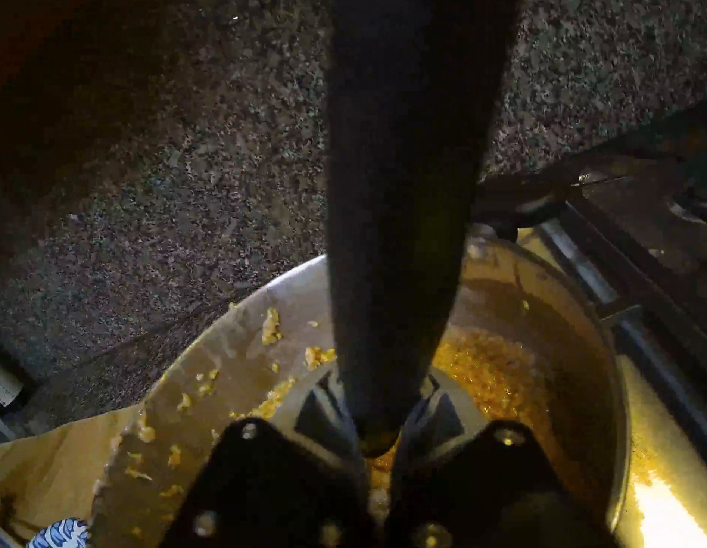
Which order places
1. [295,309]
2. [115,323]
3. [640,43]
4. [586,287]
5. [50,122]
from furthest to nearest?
[115,323] > [50,122] > [640,43] > [586,287] > [295,309]

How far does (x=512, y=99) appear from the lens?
16.29 inches

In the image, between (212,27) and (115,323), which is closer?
(212,27)

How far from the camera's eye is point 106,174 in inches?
19.11

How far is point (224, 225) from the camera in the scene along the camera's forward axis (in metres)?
0.523

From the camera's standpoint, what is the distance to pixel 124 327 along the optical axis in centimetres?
63.8

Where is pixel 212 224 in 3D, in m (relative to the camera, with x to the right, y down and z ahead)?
(-0.204, -0.070, 0.523)

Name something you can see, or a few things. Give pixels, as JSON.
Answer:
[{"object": "black utensil handle", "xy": [403, 150]}]

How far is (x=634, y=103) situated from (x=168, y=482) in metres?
0.604

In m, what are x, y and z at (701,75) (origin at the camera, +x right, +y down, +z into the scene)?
(0.468, -0.268, 0.366)

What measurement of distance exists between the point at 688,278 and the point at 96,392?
2.491 ft

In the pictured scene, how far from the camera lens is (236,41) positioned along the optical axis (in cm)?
39.4

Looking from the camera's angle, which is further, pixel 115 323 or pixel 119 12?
pixel 115 323

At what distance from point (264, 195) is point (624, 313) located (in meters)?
0.433

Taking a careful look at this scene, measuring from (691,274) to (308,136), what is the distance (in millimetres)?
414

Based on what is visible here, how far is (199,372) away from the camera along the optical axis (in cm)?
19.8

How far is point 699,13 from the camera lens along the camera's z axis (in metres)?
0.324

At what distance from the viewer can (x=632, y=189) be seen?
0.301 meters
